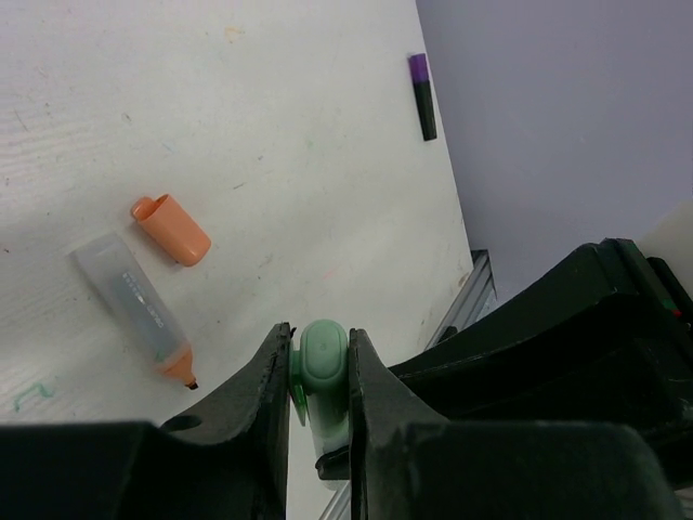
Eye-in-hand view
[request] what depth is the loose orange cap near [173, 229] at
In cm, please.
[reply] Looks like 23.5 centimeters.
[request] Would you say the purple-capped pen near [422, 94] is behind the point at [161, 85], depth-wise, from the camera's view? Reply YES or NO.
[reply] YES.
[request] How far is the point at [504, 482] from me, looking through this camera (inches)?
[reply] The depth is 1.2 inches.
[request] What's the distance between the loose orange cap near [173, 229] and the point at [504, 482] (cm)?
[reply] The distance is about 23.5 centimeters.
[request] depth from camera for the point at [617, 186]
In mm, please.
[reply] Approximately 580 millimeters.
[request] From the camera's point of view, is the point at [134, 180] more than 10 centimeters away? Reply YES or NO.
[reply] YES.
